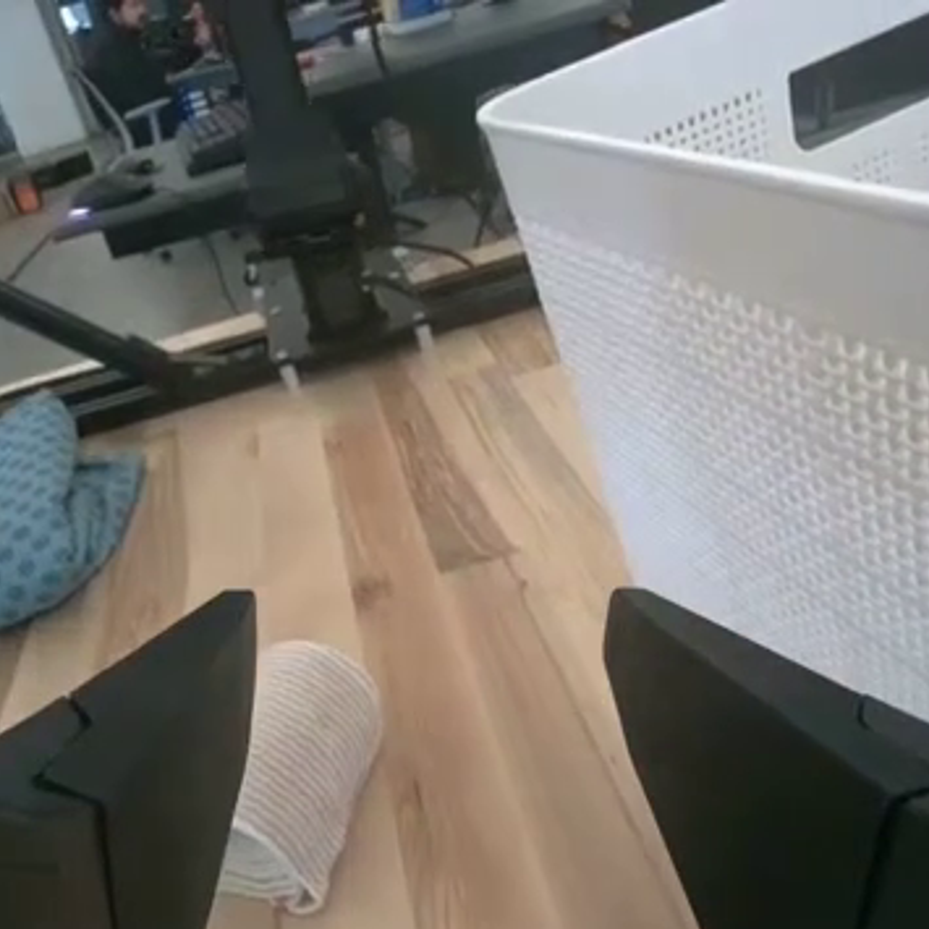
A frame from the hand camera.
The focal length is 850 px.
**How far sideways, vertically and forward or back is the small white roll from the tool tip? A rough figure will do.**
Left 3 centimetres, down 13 centimetres, forward 16 centimetres

